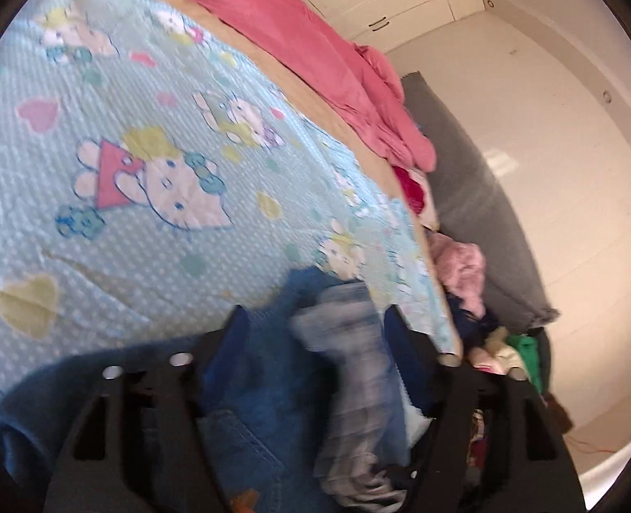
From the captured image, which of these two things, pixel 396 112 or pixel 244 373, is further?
pixel 396 112

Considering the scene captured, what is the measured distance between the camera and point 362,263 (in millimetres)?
356

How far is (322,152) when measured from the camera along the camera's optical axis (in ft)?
1.365

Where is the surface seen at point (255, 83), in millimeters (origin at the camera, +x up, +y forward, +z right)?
(250, 296, -87)

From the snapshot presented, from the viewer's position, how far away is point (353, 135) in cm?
75.9

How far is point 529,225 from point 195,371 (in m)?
1.909

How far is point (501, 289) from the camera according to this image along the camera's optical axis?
1.114m

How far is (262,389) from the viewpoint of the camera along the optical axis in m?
0.130

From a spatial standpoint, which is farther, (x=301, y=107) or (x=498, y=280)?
(x=498, y=280)

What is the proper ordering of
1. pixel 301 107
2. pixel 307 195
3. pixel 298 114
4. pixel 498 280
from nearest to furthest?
1. pixel 307 195
2. pixel 298 114
3. pixel 301 107
4. pixel 498 280

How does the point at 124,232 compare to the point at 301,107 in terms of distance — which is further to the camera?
the point at 301,107

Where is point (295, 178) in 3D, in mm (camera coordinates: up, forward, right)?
(94, 295, -24)

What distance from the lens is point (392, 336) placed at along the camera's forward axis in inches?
4.03

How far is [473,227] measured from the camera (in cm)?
128.4

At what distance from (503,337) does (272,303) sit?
133.0cm

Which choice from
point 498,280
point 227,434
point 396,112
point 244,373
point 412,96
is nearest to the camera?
point 227,434

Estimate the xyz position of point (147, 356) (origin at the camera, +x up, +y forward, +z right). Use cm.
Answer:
(-4.9, 9.6, -8.2)

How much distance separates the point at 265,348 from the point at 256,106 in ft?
0.950

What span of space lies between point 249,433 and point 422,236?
112.7 centimetres

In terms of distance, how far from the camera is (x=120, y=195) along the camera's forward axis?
0.367 ft

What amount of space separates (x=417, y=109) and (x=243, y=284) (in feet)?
6.632

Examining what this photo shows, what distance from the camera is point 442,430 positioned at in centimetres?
4.8

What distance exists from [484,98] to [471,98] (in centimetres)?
12.6
